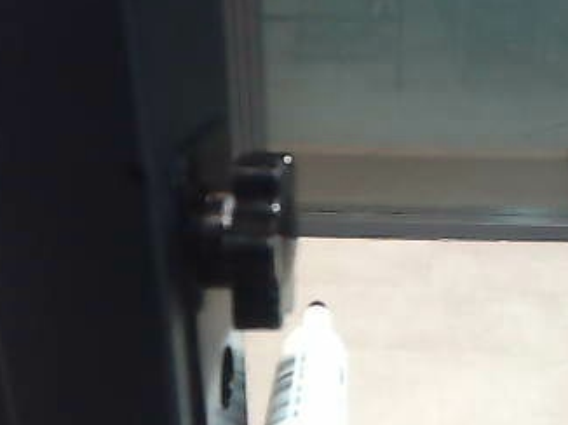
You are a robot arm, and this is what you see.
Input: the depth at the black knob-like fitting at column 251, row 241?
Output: Around 9.1 cm.
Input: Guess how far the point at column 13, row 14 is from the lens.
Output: About 7.5 cm.
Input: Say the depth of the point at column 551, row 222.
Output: Depth: 206.9 cm.
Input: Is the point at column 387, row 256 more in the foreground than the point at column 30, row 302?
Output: no
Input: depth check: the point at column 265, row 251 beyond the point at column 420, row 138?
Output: no
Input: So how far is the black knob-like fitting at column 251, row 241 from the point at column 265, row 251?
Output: That's roughly 0.2 cm.
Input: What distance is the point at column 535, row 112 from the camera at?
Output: It's about 198.1 cm away.
